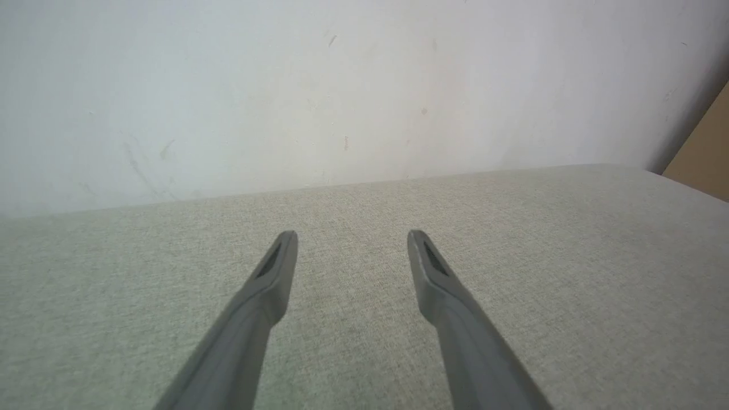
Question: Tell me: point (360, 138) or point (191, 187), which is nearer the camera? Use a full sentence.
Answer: Checking point (360, 138) against point (191, 187), the one with less depth is point (191, 187).

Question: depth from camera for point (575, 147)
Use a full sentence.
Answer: The distance from the camera to point (575, 147) comes out to 66.1 centimetres.

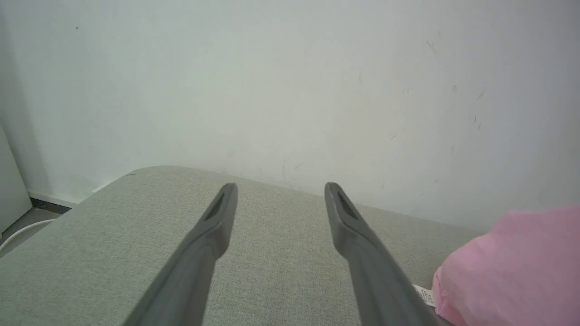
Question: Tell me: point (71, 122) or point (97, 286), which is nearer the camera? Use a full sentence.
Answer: Checking point (71, 122) against point (97, 286), the one with less depth is point (97, 286).

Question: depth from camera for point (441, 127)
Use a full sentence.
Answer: The distance from the camera to point (441, 127) comes out to 50.9 centimetres.

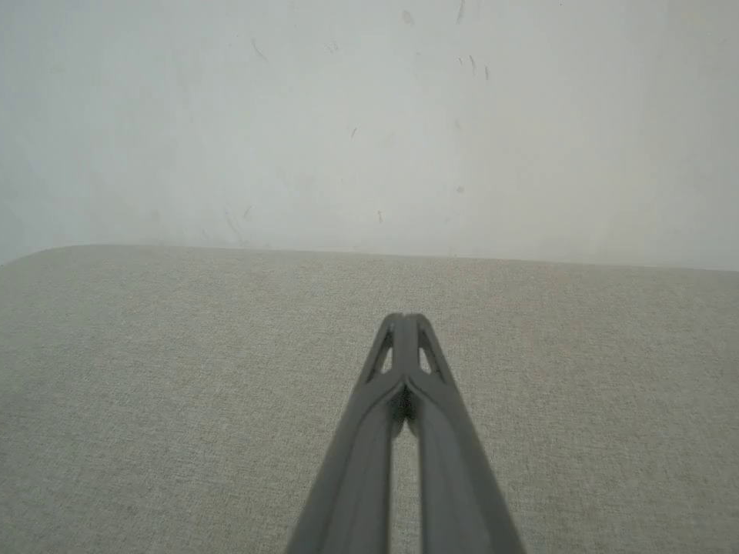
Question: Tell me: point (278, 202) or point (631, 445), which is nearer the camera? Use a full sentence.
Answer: Checking point (278, 202) against point (631, 445), the one with less depth is point (631, 445).

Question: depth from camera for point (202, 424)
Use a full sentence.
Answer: The distance from the camera to point (202, 424) comes out to 25.8 centimetres.

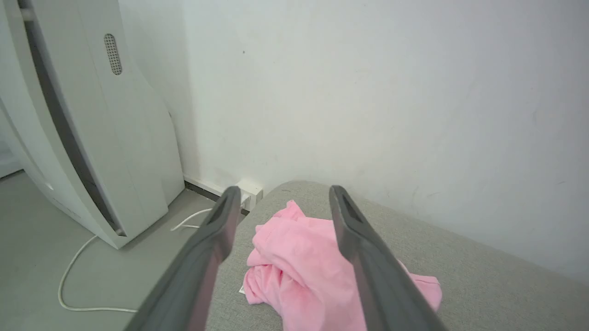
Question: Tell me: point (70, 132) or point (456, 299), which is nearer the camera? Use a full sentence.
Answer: Checking point (70, 132) against point (456, 299), the one with less depth is point (456, 299).

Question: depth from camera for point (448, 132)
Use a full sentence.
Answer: The distance from the camera to point (448, 132) comes out to 47.9 centimetres.

